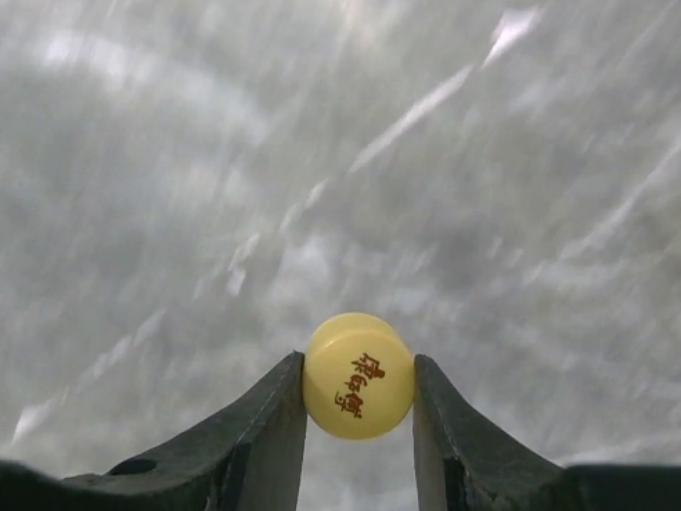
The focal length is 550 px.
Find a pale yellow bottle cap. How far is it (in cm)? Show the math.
Position in the image: (357, 360)
Endpoints: (359, 313), (359, 438)
Span in the image = 438 - 313 = 125 px
Actual span ≈ 3.2 cm
Depth = focal length * actual span / span in the image = 550 * 3.2 / 125 = 14.1 cm
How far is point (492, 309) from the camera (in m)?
0.261
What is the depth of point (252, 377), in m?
0.273
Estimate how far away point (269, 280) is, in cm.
25.7
